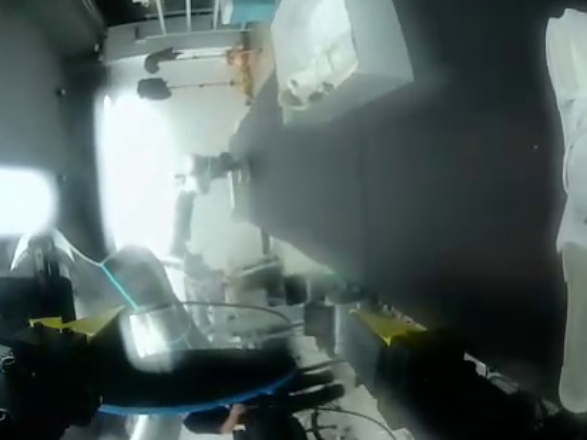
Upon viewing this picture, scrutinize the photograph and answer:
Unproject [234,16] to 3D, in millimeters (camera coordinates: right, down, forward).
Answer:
(-613, -2436, 2956)

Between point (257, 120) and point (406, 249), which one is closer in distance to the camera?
point (406, 249)

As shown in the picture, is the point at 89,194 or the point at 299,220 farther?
the point at 89,194

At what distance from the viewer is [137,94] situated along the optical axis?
409.0 cm

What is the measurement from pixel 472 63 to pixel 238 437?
4.044 meters

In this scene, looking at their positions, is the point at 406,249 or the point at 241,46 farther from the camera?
the point at 241,46

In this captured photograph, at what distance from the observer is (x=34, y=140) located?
2737 mm

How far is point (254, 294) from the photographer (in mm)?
4453

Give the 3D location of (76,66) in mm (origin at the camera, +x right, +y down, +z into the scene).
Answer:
(-3667, -2699, 3705)

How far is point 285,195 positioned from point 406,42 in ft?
2.682

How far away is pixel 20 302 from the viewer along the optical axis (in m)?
0.180

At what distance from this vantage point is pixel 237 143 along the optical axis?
2.159m

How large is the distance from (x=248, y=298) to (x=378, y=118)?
4.248 metres

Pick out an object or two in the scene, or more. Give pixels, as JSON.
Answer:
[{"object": "insole", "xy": [203, 380]}]

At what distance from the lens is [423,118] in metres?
0.394

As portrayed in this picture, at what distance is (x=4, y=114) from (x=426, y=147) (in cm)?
380.3

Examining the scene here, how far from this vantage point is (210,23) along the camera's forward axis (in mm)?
4159

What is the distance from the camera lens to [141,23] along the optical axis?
12.866ft
